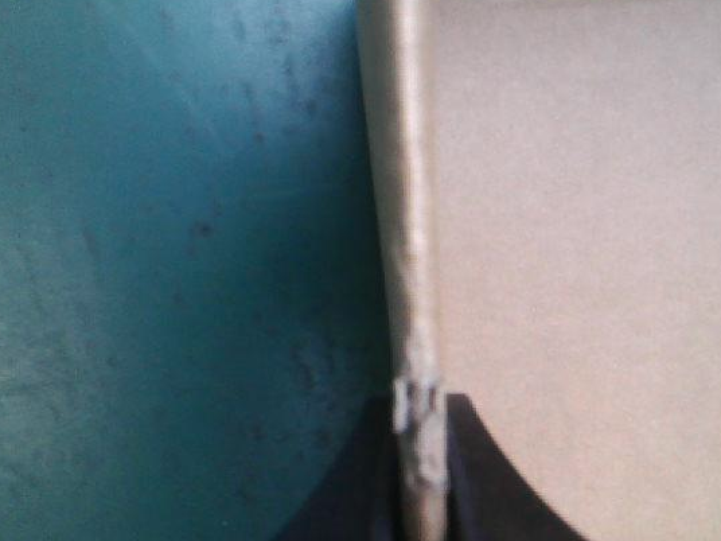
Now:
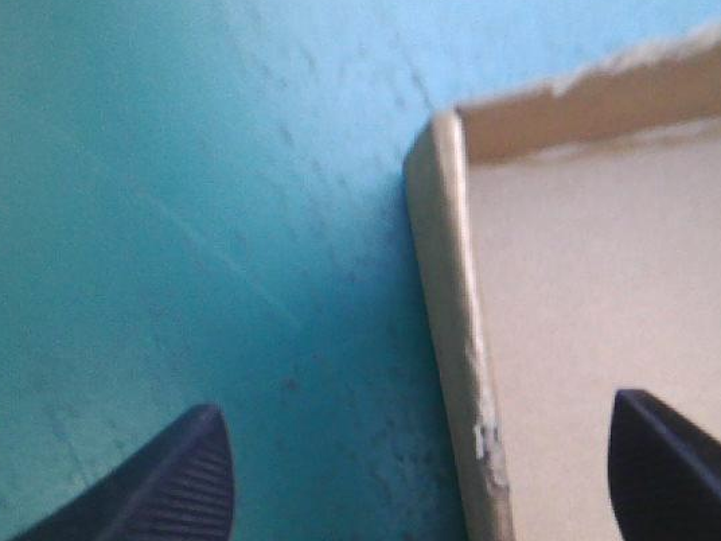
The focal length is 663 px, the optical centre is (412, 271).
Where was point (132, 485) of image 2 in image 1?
on the gripper
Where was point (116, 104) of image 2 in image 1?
out of view
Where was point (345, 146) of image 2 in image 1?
out of view
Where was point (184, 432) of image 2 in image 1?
on the gripper
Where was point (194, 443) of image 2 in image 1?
on the gripper
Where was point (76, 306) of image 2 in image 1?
out of view
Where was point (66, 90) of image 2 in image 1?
out of view
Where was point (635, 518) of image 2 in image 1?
on the gripper
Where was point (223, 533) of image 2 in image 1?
on the gripper
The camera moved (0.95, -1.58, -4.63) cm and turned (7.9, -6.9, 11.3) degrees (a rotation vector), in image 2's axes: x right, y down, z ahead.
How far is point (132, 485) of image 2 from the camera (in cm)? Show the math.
Match in image 1: it moves with the camera, so can't triangulate
Depth by eye ~ 8.8 cm
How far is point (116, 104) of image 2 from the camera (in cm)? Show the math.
Match in image 1: out of view, so can't triangulate
Depth by eye ~ 21.0 cm
